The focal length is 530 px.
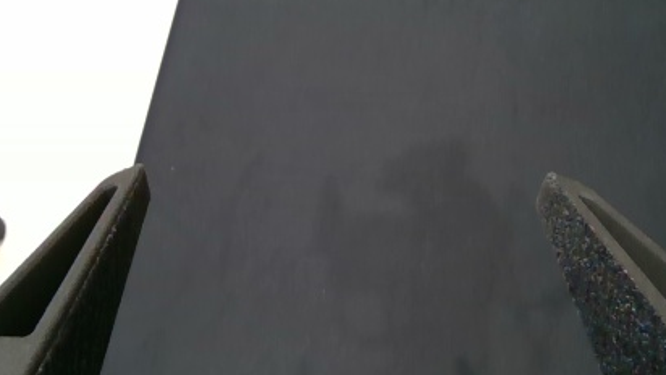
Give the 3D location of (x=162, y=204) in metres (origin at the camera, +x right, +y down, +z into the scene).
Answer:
(-0.137, 0.014, 0.412)

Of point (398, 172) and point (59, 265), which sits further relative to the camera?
point (398, 172)

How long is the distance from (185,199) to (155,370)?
0.13 meters

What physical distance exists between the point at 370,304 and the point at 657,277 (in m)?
0.27

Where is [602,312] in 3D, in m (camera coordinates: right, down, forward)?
(0.050, 0.024, 0.100)

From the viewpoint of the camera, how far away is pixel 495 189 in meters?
0.37

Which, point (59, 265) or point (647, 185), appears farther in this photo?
point (647, 185)

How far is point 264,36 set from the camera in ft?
1.49

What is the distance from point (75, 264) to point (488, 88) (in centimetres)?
36.3

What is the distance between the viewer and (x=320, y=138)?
410 mm

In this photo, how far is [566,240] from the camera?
0.12 m

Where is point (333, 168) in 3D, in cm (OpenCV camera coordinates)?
(0.0, -1.4, 39.9)

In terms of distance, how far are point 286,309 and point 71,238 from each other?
28.4 cm

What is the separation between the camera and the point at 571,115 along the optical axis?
382mm

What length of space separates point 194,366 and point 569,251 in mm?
309

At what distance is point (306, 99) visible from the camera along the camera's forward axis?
424 mm

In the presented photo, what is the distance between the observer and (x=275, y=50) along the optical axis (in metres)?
0.45

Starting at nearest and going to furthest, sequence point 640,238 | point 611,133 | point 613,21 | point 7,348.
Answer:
1. point 7,348
2. point 640,238
3. point 611,133
4. point 613,21

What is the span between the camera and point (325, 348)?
1.152 ft

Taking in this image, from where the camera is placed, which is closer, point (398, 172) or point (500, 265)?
point (500, 265)

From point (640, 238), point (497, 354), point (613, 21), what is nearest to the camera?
point (640, 238)

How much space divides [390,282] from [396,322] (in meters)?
0.03

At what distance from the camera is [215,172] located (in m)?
0.41
